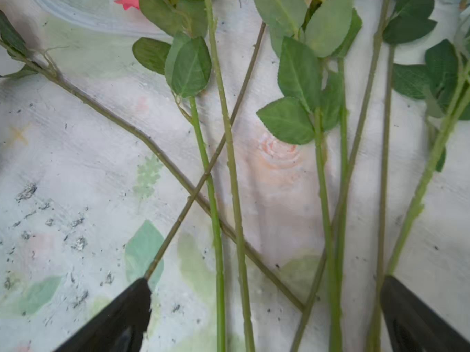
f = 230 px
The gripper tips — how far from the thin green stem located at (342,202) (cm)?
9.5 centimetres

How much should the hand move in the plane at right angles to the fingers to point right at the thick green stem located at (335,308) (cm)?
Right: 4.4 centimetres, down: 5.7 centimetres

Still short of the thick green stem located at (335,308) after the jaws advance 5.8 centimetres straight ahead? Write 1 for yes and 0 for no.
0

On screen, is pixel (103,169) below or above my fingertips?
Above

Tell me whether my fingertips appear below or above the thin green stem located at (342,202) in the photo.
Below

